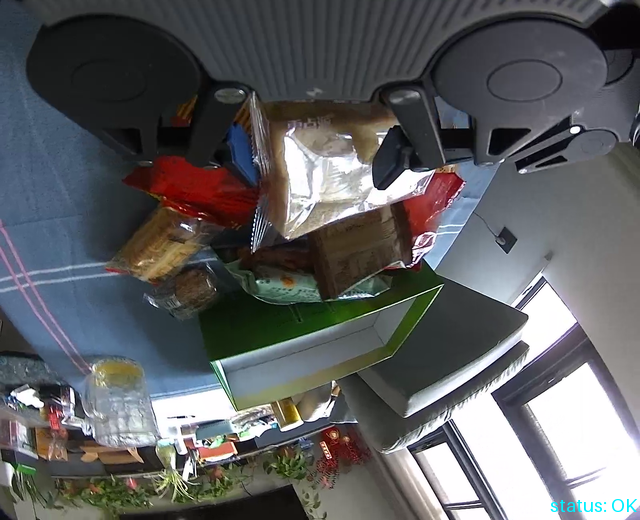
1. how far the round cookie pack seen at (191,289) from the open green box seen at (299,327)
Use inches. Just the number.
4.2
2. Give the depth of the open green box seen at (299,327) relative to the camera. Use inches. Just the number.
10.9
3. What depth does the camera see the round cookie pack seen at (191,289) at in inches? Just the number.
9.4
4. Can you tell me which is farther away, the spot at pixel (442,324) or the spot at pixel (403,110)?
spot at pixel (442,324)
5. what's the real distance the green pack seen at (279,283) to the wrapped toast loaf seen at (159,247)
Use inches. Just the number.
3.3
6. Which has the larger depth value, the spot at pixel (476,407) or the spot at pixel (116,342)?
spot at pixel (476,407)
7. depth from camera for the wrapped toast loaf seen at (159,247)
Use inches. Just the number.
6.9
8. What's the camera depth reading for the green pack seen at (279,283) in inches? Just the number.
7.7
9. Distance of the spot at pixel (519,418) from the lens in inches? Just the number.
43.5
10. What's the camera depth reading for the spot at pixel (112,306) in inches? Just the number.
9.2
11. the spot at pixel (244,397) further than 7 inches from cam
Yep.
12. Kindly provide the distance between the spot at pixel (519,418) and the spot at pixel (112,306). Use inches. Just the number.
68.0
